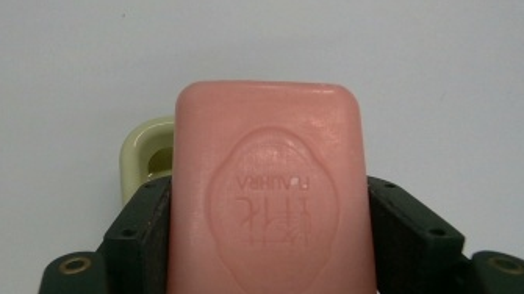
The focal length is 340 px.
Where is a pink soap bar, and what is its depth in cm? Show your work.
Pixel: (272, 293)
Opposite edges: (171, 225), (369, 225)
Size in the image = 369 − 171 = 198 px
True size ≈ 4.9 cm
Distance from the camera = focal length × true size / size in the image = 340 × 4.9 / 198 = 8.4 cm
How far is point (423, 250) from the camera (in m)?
0.068
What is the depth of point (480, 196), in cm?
18.2
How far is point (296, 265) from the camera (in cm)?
7.8
